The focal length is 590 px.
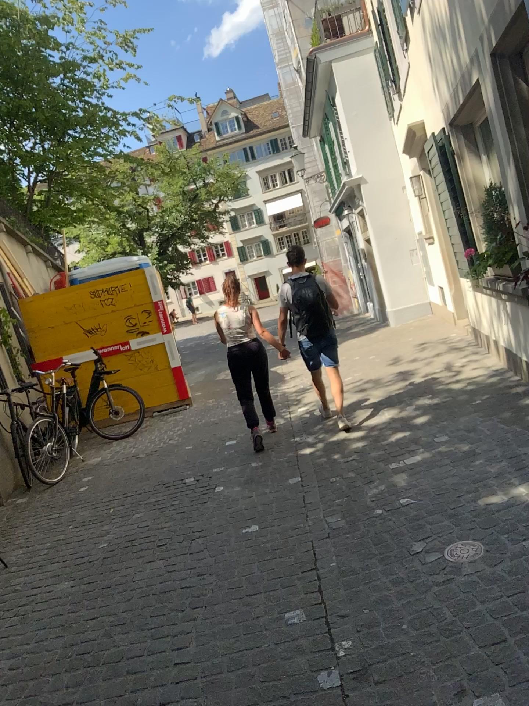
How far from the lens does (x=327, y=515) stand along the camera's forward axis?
360 cm

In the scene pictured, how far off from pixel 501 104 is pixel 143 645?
379 cm

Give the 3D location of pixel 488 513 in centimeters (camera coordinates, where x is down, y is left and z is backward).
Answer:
(83, -114, -303)

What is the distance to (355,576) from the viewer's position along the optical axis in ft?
9.21

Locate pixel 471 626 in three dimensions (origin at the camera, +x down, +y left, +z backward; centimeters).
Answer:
(104, -78, -223)

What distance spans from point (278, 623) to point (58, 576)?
170 centimetres

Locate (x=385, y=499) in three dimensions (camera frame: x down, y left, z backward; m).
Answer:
(0.90, -0.73, -3.58)

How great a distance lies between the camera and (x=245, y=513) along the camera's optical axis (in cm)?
400

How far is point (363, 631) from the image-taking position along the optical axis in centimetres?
239

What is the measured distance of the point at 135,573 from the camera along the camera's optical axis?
11.3 ft

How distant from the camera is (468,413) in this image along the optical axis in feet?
15.4

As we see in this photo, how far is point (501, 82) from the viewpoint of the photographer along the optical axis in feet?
12.5

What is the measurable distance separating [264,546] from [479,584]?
131 cm

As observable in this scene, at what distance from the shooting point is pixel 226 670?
7.77ft

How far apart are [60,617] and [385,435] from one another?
2774mm

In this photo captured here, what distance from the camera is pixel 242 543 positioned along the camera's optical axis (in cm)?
353
